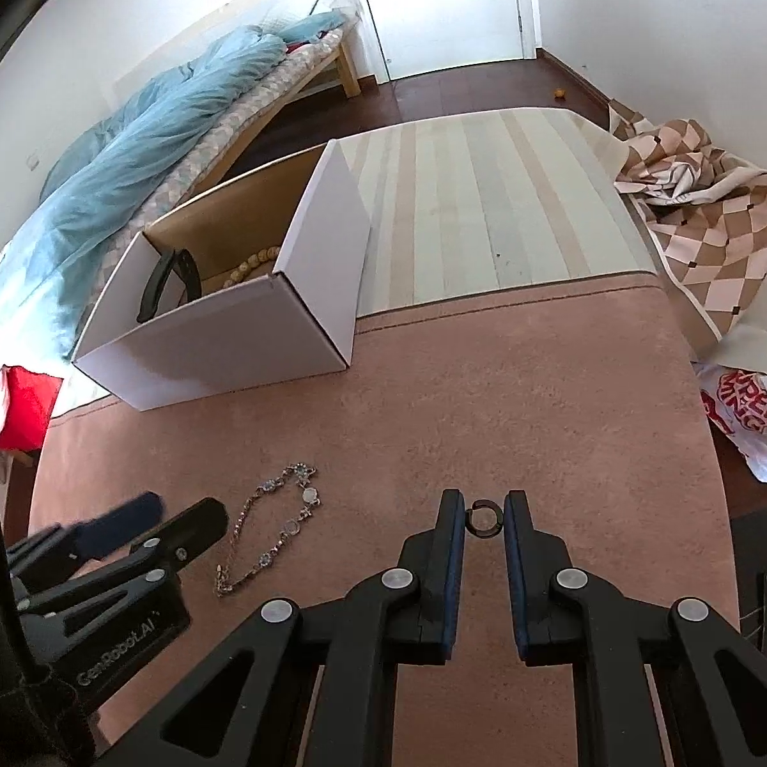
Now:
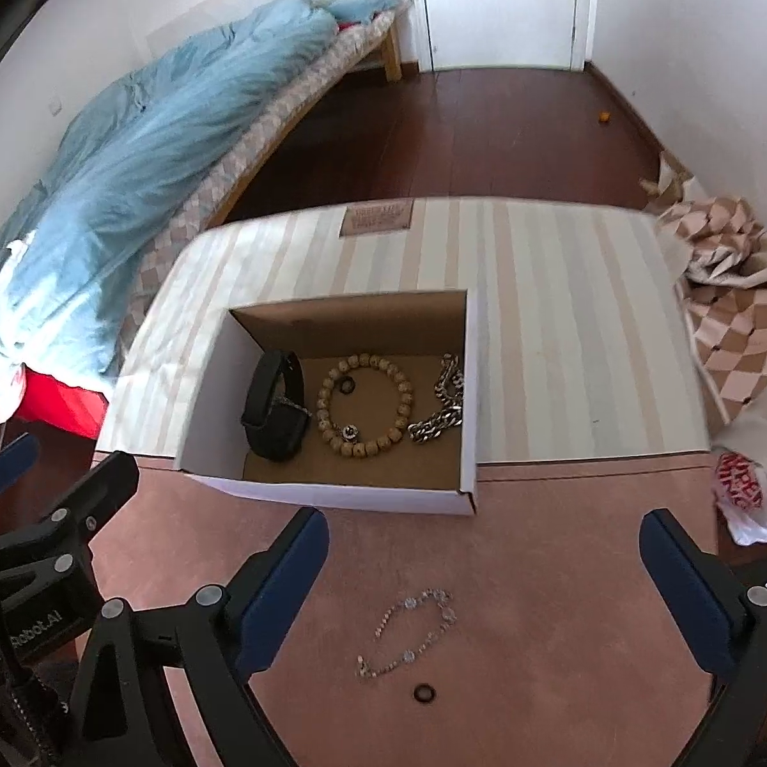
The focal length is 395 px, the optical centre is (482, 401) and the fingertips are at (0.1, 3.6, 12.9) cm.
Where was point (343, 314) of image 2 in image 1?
[230, 204]
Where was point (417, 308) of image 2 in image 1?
[288, 176]
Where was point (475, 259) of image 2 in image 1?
[380, 161]
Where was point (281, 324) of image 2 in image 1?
[184, 234]
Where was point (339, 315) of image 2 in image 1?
[230, 208]
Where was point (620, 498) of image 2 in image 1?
[533, 325]
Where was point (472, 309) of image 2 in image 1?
[326, 148]
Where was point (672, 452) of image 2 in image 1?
[599, 274]
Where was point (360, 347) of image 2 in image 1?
[259, 246]
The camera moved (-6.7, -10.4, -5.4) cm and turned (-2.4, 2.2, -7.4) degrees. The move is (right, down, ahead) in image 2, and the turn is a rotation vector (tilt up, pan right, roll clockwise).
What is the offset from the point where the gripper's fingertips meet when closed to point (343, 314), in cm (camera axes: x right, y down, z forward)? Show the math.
Match in image 1: (230, 204)
Lens distortion: too large to triangulate
Estimated depth: about 24.1 cm
Right of the camera: about -9.0 cm
Down from the camera: about -5.7 cm
Offset = (right, down, depth) - fingertips = (-9.0, -5.7, 24.1) - (0.1, 3.6, 12.9) = (-9.1, -9.3, 11.2) cm
Is that point where the fingertips would close? no
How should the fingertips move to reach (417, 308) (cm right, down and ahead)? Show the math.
Match in image 1: (288, 176)
Lens distortion: too large to triangulate
Estimated depth: about 23.8 cm
Right of the camera: about -4.0 cm
Down from the camera: about -5.8 cm
Offset = (right, down, depth) - fingertips = (-4.0, -5.8, 23.8) - (0.1, 3.6, 12.9) = (-4.1, -9.4, 10.9) cm
Is that point where the fingertips would close? no
